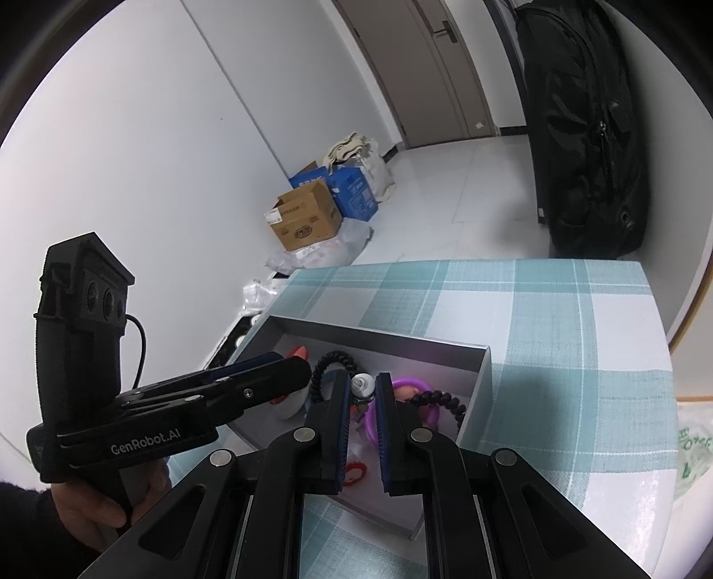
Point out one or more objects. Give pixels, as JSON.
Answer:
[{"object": "purple ring", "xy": [408, 381]}]

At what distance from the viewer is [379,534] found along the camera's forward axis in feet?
0.42

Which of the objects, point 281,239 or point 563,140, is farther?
point 281,239

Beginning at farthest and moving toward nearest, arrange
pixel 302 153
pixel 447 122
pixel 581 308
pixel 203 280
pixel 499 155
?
pixel 447 122 → pixel 499 155 → pixel 302 153 → pixel 203 280 → pixel 581 308

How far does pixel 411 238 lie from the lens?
1.14 m

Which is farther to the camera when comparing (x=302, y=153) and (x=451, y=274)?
(x=302, y=153)

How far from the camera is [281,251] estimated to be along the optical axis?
4.026ft

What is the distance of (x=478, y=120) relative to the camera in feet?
5.66

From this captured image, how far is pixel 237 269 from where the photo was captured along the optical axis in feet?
3.58

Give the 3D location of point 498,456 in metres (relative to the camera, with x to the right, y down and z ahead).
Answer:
(0.040, 0.043, 0.065)

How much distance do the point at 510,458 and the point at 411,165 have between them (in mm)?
2108

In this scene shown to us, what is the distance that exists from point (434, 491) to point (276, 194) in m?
1.39

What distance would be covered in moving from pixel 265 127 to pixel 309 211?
0.58m

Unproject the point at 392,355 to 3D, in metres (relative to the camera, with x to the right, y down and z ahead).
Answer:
(0.020, 0.031, 0.179)

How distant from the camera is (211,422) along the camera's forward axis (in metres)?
0.09

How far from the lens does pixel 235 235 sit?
106.6 centimetres

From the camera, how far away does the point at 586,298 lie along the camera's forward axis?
17.4 cm

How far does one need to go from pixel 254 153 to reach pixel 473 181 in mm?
1152
